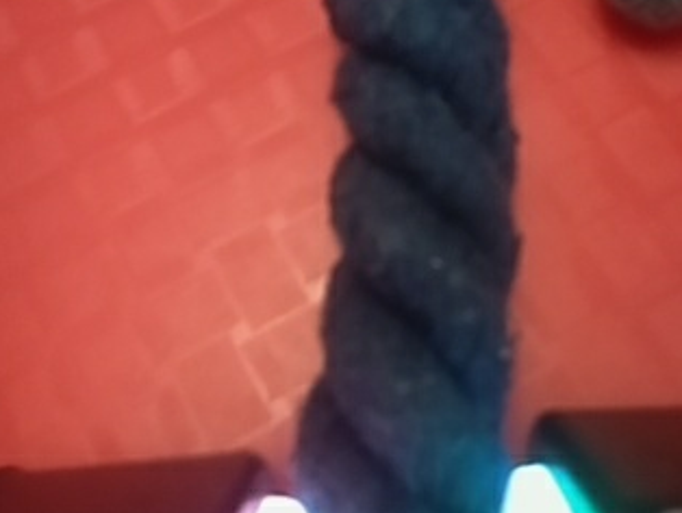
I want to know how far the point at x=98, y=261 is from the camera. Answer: 8.4 centimeters
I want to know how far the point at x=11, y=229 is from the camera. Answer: 8.5 centimeters
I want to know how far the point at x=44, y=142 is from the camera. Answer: 8.7 centimeters
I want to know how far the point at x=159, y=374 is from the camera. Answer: 8.1 centimeters
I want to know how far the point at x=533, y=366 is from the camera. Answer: 7.7 centimeters
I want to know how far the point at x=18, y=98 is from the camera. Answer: 8.8 centimeters
